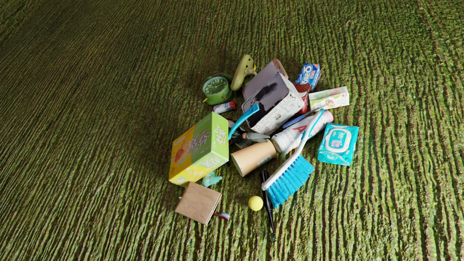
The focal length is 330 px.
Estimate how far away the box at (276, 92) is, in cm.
111.2
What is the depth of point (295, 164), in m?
0.906
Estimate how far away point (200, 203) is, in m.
0.959
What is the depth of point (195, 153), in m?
0.991
